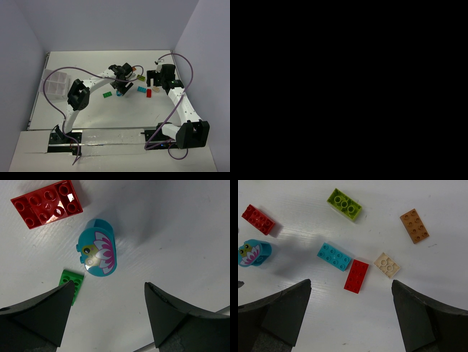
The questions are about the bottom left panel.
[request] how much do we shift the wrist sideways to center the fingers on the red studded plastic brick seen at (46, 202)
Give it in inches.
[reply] Left by 2.4 in.
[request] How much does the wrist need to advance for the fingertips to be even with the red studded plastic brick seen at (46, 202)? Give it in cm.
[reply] 5.3 cm.
